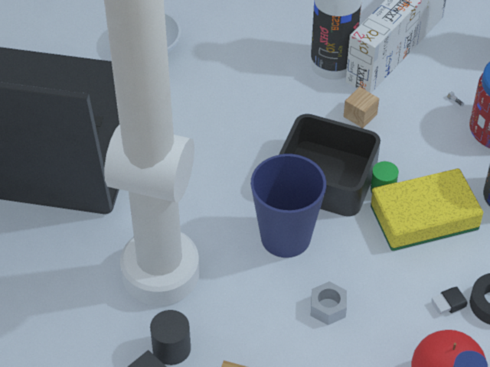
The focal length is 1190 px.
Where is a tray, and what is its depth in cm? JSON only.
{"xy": [337, 159], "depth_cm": 144.1}
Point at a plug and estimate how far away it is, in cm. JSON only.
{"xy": [449, 300], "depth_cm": 130.0}
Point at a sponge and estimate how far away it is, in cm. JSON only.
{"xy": [426, 209], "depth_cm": 135.5}
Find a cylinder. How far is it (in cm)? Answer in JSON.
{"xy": [383, 174], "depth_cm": 138.4}
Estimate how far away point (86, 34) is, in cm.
158.1
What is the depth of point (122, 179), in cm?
116.4
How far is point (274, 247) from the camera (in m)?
1.34
